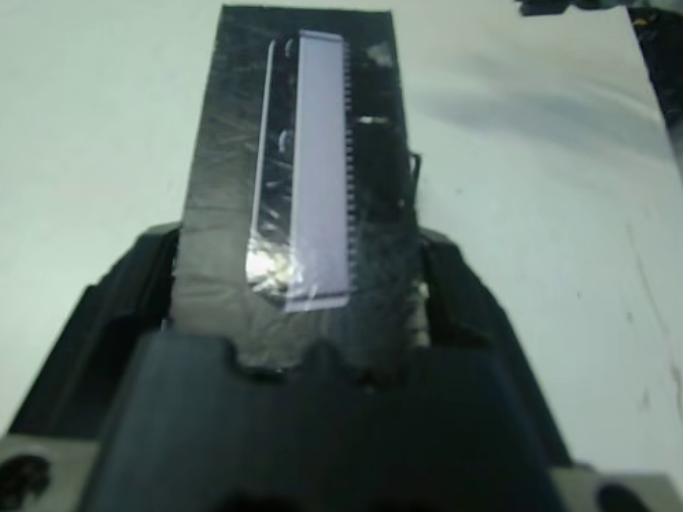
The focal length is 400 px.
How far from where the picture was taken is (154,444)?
0.138 feet

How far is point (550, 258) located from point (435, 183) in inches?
3.17

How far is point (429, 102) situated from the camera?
1.039 ft

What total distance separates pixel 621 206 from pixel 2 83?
40.5 cm

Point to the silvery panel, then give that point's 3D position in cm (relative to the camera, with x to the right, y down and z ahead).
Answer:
[314,169], at (-0.6, -2.0, 9.6)

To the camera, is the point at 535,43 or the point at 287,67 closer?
the point at 287,67

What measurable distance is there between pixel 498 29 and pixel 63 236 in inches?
16.73

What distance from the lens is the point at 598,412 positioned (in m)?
0.21

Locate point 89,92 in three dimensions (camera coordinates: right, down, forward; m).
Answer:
(-0.151, -0.099, 0.229)

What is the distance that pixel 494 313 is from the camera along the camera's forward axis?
0.09 metres

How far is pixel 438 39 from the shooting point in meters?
0.38

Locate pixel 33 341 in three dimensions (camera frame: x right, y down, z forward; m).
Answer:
(-0.125, 0.035, 0.149)

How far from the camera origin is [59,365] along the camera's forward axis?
6.4 centimetres

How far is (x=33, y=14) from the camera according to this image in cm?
25.4

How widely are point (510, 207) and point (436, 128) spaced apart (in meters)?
0.08

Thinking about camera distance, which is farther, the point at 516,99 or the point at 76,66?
the point at 516,99

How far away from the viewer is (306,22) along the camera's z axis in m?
0.12

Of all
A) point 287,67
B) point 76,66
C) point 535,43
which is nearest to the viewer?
point 287,67
